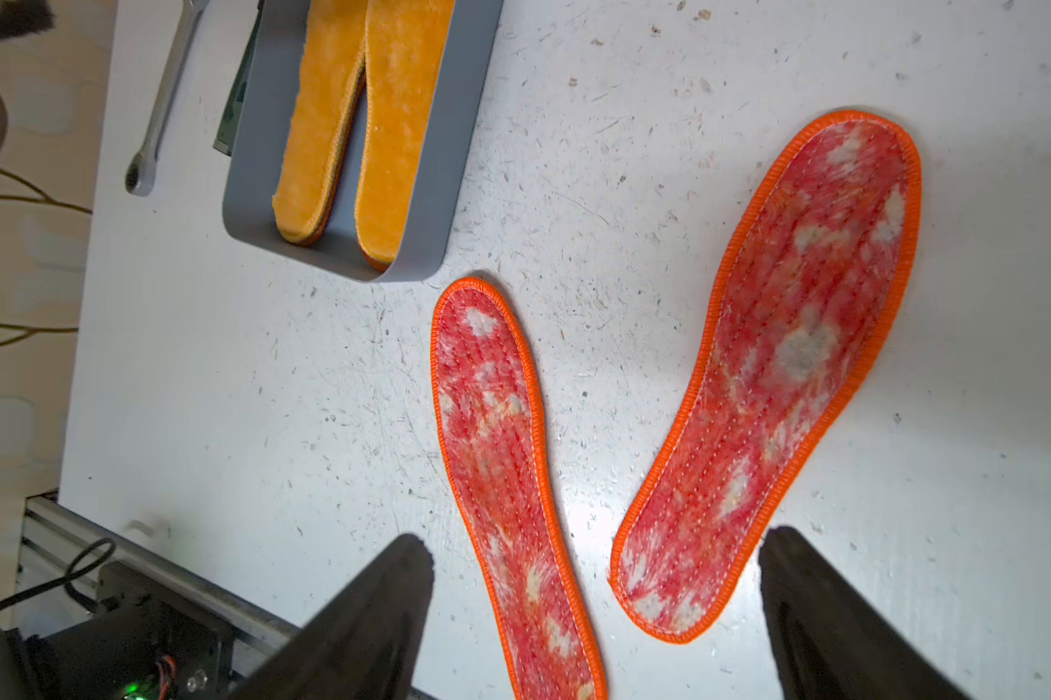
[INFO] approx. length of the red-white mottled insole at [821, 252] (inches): 9.5
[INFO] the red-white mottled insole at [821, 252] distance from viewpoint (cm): 18.5
